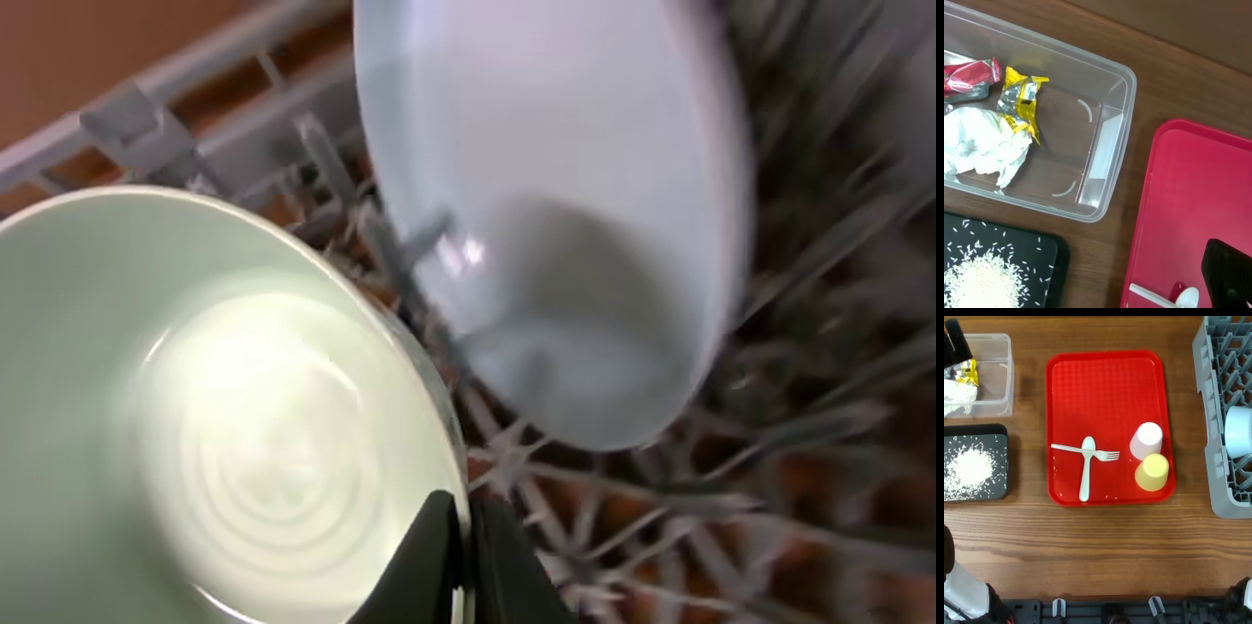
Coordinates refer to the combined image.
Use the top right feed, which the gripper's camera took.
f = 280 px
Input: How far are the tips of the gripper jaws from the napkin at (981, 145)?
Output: 28.5 centimetres
